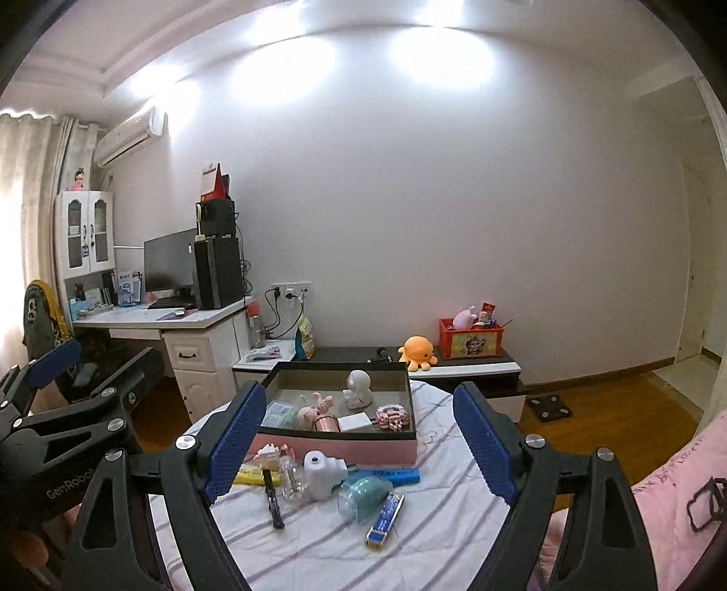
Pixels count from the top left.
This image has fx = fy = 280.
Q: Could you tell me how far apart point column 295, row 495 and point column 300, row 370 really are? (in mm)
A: ~311 millimetres
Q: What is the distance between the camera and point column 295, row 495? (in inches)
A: It's roughly 11.5 inches from the lens.
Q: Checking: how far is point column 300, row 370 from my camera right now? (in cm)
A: Depth: 58.2 centimetres.
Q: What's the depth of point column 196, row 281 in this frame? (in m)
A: The camera is 1.271 metres from point column 196, row 281.
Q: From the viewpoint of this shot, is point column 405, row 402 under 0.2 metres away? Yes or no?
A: No.
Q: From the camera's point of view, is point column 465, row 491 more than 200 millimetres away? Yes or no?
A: Yes.
